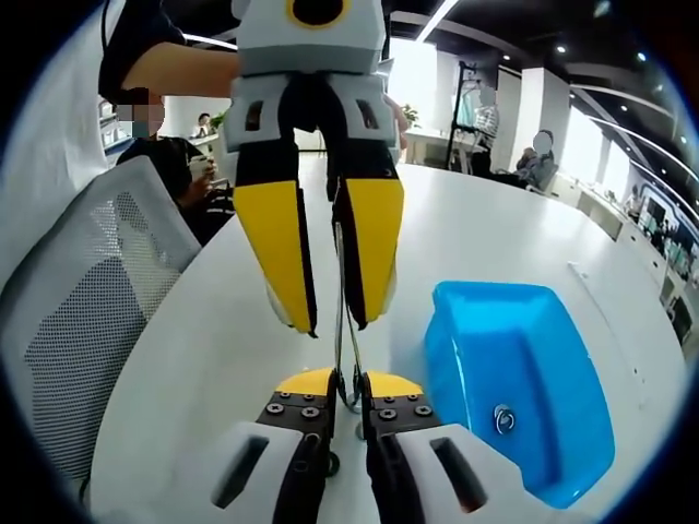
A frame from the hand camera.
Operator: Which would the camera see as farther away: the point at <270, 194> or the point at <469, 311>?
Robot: point at <469, 311>
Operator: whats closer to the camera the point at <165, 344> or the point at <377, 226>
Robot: point at <377, 226>
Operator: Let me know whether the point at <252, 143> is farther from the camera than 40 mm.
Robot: yep
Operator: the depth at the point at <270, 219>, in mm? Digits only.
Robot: 63
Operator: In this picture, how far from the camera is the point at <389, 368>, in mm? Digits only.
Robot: 151
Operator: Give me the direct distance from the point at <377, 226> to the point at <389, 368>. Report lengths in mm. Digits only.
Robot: 118
